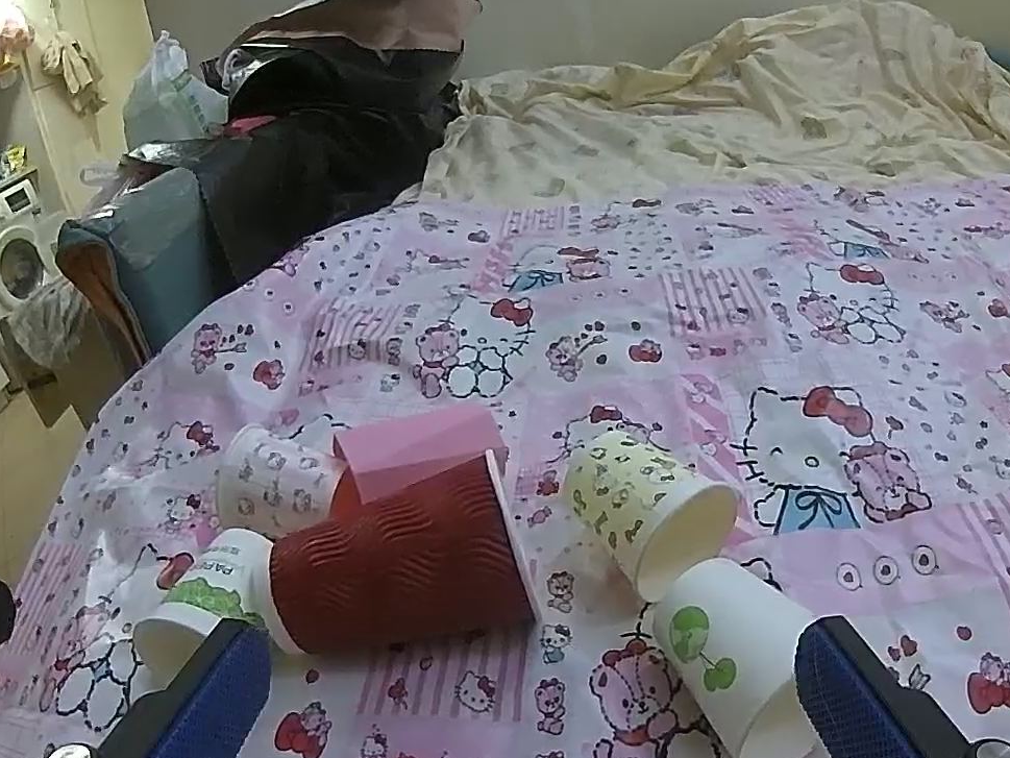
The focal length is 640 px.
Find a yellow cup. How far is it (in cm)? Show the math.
Pixel: (647, 505)
Endpoints: (595, 542), (691, 467)
Span in the image = sqrt((691 - 595)^2 + (542 - 467)^2) = 122 px
Physical span: about 5.9 cm
Distance = focal length * physical span / span in the image = 640 * 5.9 / 122 = 31.0 cm
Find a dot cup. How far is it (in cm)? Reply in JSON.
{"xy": [731, 666], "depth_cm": 22.3}
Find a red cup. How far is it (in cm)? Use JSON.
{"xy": [402, 572], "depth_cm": 27.5}
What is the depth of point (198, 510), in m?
0.404
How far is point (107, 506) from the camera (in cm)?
41.2
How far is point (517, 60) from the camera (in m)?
1.415
